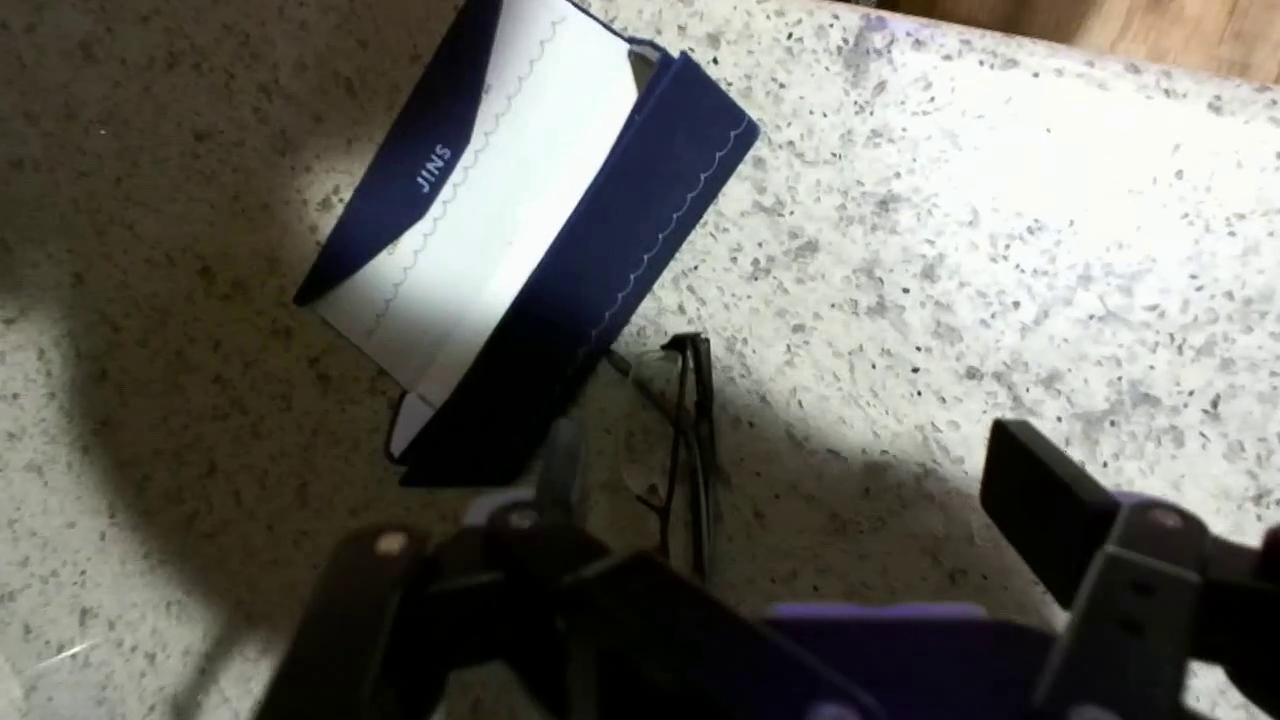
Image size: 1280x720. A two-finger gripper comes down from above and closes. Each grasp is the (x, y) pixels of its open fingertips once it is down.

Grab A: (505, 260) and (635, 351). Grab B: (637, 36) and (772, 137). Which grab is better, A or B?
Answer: A

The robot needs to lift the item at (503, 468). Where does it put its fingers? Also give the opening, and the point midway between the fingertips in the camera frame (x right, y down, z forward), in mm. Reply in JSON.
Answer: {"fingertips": [[524, 257], [621, 341]], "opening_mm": 46, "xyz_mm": [-25, -21, 251]}

